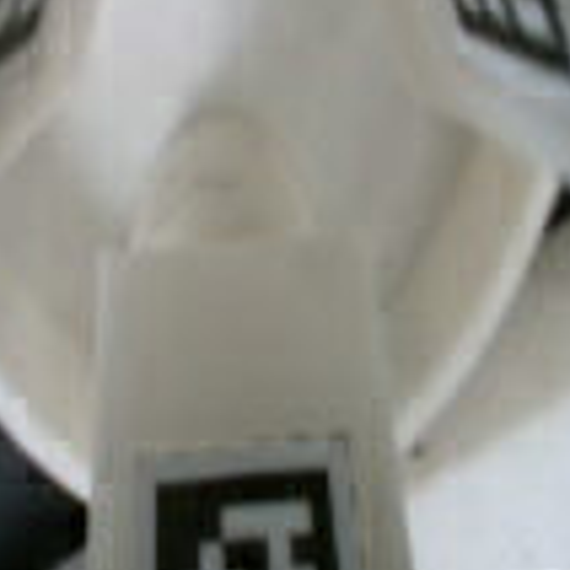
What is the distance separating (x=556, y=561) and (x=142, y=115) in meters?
0.080

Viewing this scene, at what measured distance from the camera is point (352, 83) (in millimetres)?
144

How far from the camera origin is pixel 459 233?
0.146 metres

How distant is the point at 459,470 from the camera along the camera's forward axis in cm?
13.8

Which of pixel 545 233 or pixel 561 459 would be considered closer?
pixel 561 459

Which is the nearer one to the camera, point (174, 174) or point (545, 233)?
point (174, 174)

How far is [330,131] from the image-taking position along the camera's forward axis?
5.73 inches

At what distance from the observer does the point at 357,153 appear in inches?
5.79

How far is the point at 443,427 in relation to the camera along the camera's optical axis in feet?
0.470

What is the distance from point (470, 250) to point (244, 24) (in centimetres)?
4.3

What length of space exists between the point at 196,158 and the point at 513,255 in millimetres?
51

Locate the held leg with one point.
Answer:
(255, 561)

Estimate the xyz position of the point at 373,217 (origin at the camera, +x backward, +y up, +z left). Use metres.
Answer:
(-0.150, 0.007, -0.015)

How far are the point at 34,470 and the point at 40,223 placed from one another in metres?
0.036

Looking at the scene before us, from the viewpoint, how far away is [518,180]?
13.8 centimetres

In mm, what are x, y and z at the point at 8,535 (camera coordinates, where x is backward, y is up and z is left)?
(-164, -28, 55)

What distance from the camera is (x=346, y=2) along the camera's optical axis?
0.141 meters
